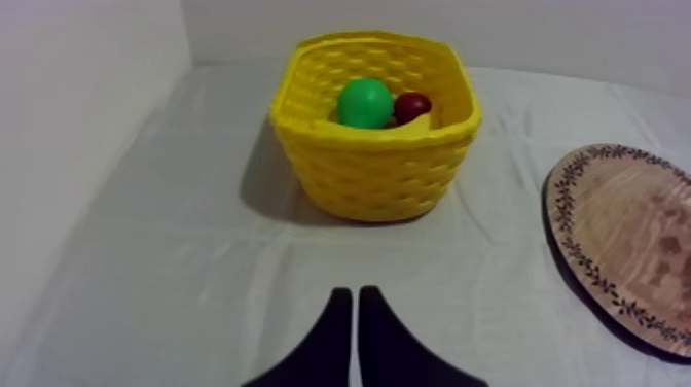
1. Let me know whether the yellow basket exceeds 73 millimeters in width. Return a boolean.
true
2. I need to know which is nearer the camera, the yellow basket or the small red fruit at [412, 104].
yellow basket
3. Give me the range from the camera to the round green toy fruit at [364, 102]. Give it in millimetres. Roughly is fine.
452
